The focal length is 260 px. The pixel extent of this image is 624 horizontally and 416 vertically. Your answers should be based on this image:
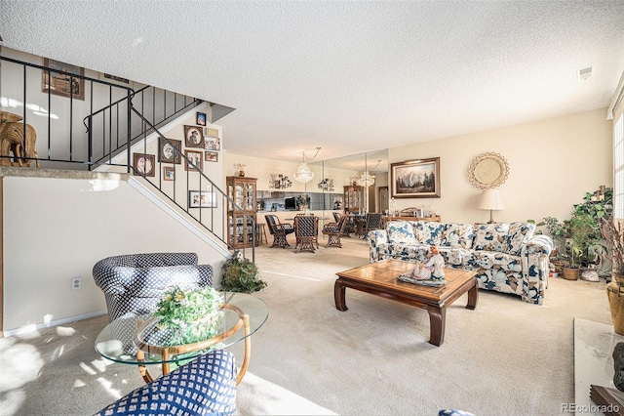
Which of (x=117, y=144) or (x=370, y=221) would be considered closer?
(x=117, y=144)

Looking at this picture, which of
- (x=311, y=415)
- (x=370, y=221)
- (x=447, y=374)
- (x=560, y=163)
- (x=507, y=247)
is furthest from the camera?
(x=370, y=221)

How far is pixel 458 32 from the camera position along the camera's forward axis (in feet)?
7.62

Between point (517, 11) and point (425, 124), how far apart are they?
2.93m

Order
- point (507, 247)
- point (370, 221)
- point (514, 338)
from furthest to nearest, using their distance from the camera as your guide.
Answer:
1. point (370, 221)
2. point (507, 247)
3. point (514, 338)

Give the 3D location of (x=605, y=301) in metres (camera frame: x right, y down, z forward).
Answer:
(3.59, 1.14, 3.22)

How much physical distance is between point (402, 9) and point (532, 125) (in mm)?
4432

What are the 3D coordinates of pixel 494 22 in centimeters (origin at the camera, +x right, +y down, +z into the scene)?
(152, -154, 220)

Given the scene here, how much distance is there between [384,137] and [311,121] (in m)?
1.95

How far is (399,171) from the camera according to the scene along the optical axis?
22.4ft

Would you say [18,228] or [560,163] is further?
[560,163]

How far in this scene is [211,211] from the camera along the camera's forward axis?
4898 millimetres

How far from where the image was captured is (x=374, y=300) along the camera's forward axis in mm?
3285

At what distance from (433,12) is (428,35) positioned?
1.00ft

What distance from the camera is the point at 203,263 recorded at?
3648mm

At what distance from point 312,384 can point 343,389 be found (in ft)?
0.68

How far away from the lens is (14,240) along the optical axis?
2.51 meters

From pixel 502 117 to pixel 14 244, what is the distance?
6.78 metres

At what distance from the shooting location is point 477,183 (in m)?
5.57

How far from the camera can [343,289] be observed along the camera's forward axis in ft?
9.74

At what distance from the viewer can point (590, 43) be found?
247 cm

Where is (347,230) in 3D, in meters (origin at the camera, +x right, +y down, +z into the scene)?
(1.36, 0.88, 10.12)

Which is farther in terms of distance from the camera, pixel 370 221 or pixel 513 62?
pixel 370 221
